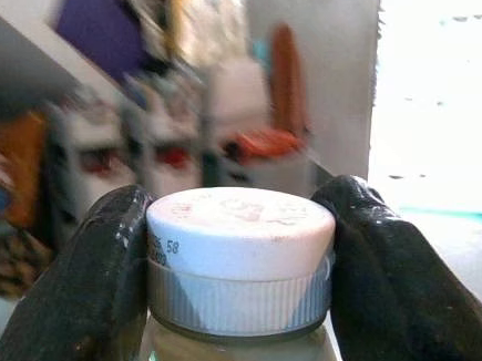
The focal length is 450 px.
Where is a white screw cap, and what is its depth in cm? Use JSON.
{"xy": [239, 239], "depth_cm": 7.3}
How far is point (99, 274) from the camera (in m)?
0.07
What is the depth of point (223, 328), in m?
0.07
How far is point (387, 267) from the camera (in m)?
0.07
